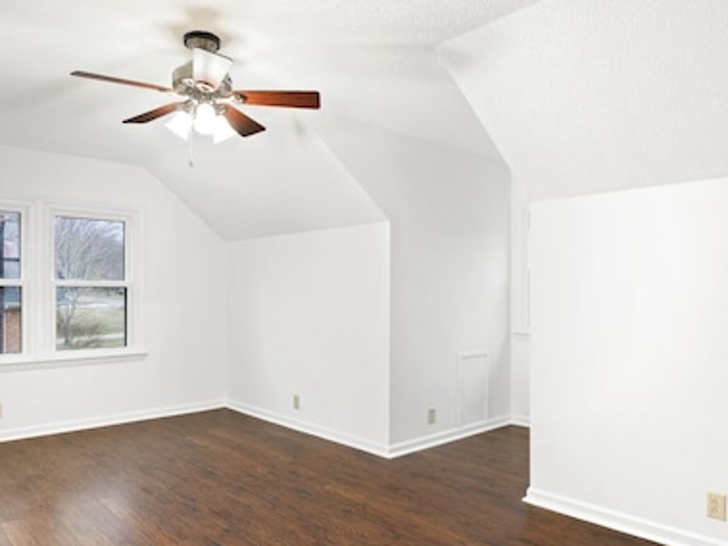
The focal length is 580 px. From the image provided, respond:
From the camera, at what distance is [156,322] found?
5.53m

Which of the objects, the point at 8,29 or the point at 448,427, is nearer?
the point at 8,29

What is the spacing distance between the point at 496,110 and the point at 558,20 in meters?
0.60

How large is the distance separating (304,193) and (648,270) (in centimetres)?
256

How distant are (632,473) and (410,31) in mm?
2436

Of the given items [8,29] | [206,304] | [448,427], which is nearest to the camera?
[8,29]

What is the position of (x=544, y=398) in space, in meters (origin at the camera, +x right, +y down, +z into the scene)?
(1.05, 0.74, 3.35)

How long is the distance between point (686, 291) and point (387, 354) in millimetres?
2097

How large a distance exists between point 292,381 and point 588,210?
305 centimetres

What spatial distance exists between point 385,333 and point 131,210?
2770mm

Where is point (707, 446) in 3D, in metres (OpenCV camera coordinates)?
(1.62, 0.82, 2.71)

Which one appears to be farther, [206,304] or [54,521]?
[206,304]

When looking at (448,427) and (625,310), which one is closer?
(625,310)

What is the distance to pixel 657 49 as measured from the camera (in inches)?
91.4

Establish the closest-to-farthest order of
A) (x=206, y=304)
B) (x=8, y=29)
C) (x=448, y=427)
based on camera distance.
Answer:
(x=8, y=29) → (x=448, y=427) → (x=206, y=304)

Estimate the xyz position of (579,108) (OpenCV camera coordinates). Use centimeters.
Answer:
(99, -75, 272)

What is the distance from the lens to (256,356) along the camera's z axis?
5.61 meters

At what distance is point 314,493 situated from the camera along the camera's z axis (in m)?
3.46

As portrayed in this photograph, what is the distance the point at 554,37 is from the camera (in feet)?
8.10

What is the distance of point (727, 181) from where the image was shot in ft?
8.83

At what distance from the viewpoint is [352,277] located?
4.62 m

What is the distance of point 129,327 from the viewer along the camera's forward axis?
213 inches

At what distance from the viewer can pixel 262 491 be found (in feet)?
11.4
